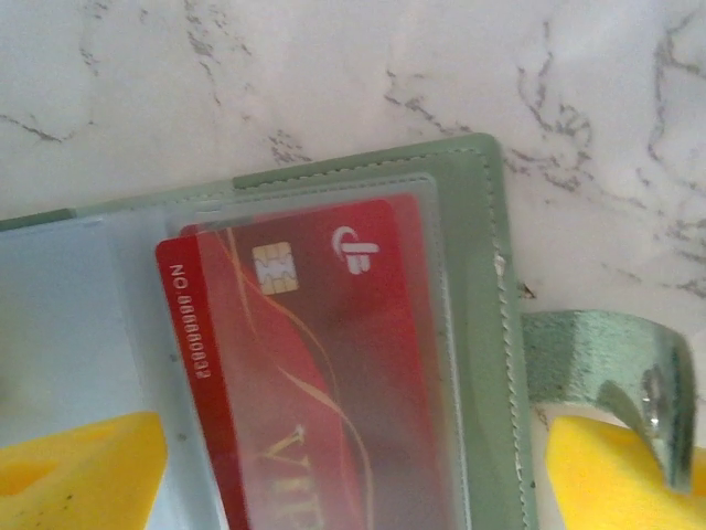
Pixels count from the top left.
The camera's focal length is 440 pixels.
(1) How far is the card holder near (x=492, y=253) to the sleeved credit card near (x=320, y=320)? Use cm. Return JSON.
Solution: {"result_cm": 4.1}
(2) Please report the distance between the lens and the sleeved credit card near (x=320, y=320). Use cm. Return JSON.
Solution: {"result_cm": 9.6}
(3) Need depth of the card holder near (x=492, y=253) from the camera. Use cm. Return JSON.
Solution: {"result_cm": 9.8}
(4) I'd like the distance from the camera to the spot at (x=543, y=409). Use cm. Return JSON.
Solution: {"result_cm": 10.2}
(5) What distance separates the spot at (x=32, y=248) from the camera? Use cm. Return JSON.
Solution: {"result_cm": 11.2}
